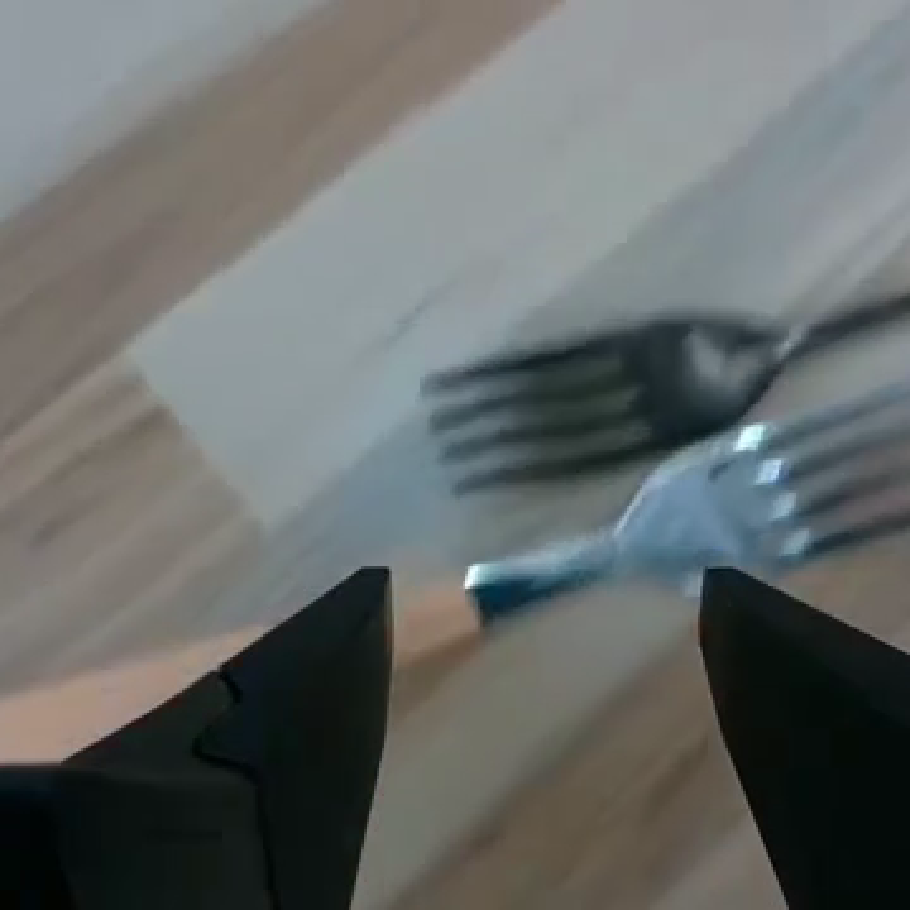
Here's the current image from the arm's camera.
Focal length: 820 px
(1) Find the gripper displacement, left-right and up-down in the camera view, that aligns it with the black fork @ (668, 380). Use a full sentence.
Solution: Depth aside, aligning with the black fork @ (668, 380) needs a move of 0.024 m to the right and 0.020 m up.
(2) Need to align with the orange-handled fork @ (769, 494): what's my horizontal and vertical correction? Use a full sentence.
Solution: Lining the jaws up with the orange-handled fork @ (769, 494) requires a translation of 0.040 m to the right and 0.003 m up.
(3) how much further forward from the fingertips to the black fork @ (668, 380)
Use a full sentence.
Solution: Along the tool axis, the black fork @ (668, 380) sits beyond the tool tip by 0.043 m.
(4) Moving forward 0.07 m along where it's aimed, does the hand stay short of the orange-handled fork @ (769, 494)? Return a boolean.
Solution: False
